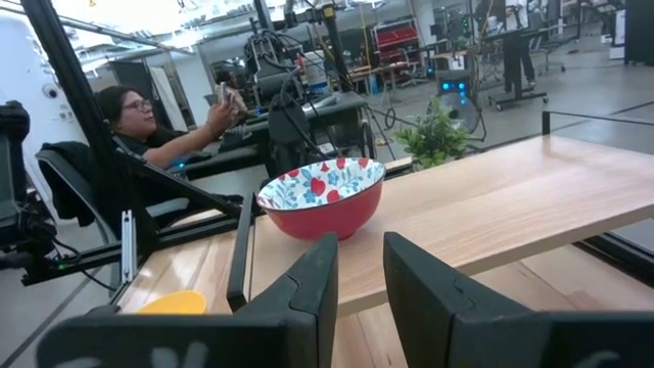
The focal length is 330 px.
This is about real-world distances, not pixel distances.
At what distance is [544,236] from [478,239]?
0.046 metres

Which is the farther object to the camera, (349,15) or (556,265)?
(349,15)

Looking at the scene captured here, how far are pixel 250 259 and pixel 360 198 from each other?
12.8 cm

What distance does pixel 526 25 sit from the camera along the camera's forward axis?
3587mm

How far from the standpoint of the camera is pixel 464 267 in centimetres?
24.4

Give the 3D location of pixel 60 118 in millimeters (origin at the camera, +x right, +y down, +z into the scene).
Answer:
(-2737, -684, 3353)

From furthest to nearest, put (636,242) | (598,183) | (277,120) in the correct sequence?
(277,120) → (636,242) → (598,183)

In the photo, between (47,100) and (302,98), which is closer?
(302,98)

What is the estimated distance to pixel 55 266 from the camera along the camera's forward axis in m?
0.749

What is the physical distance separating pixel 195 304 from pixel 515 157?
467 millimetres

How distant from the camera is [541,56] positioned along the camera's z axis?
154.57 inches

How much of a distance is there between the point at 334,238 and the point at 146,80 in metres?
3.745

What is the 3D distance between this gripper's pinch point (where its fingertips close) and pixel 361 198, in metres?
0.164

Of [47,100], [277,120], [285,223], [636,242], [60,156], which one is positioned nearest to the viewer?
[285,223]

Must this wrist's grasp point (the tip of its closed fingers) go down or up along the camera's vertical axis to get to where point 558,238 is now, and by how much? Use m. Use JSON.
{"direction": "down", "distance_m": 0.023}

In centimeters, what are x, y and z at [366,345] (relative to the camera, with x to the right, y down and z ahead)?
(4.4, 18.2, 37.6)

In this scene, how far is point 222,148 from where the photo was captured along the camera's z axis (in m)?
1.319

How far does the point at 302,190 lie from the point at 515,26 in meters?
4.215

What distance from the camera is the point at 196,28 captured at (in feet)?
12.131

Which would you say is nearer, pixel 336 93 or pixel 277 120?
pixel 277 120

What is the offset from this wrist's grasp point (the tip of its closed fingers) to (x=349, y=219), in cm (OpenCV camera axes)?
(0.8, 1.0, 16.9)

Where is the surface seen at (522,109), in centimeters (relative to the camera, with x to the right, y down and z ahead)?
(204.1, -78.7, 344.8)

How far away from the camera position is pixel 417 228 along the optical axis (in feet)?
1.005

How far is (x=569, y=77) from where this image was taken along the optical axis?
3927 millimetres

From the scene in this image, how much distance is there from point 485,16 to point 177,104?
11.772 feet

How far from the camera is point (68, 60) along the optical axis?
0.609m

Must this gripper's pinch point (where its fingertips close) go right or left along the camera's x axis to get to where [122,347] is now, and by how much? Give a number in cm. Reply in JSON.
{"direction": "left", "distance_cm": 3.3}
